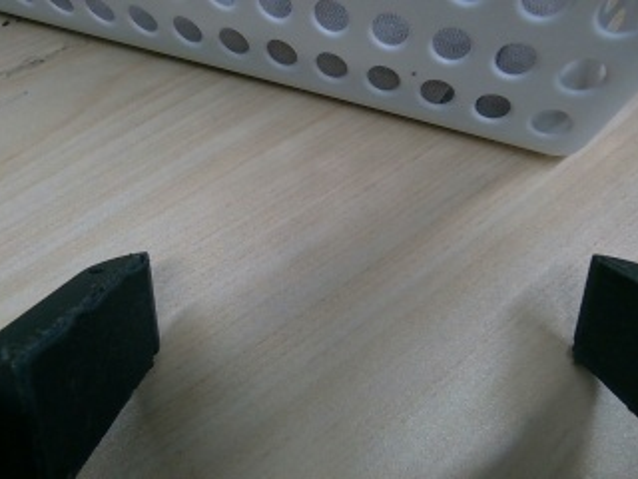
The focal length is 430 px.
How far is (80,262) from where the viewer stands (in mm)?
110

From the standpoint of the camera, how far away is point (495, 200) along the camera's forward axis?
0.117 m

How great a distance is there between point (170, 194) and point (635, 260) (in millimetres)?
124

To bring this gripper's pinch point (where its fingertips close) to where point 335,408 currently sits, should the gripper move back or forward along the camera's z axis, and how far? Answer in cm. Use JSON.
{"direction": "back", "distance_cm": 1.9}

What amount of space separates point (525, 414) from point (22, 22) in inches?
7.64

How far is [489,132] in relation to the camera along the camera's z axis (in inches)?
4.69

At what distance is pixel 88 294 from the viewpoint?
66 millimetres

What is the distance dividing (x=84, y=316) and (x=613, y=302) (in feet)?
0.292

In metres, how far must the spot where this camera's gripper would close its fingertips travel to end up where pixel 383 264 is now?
0.006

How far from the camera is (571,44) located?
0.089 m

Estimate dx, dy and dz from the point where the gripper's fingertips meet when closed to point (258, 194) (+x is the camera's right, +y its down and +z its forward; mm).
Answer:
(-28, -20, 5)

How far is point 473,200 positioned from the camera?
11.7 centimetres

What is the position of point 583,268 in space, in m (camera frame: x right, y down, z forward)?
(0.067, 0.007, 0.108)

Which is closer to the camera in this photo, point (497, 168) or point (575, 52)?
point (575, 52)

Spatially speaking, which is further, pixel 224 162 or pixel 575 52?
pixel 224 162

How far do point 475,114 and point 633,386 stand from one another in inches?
2.88

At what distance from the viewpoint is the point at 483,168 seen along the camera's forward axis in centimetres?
12.2

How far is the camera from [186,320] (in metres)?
0.103

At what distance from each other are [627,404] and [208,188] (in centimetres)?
10.5

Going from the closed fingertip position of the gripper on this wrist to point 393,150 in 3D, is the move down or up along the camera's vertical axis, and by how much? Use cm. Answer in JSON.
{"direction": "up", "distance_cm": 3.3}

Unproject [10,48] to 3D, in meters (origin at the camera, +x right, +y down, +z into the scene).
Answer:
(-0.102, -0.063, 0.144)

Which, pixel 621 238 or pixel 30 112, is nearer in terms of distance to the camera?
pixel 621 238

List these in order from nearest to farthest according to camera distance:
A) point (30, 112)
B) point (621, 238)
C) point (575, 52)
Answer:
point (575, 52) → point (621, 238) → point (30, 112)

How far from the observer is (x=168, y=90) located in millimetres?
135

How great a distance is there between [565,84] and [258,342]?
3.66 inches

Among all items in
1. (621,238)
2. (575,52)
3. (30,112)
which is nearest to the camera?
(575,52)

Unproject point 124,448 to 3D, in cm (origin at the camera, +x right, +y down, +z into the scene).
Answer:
(-4.1, 4.4, 9.2)
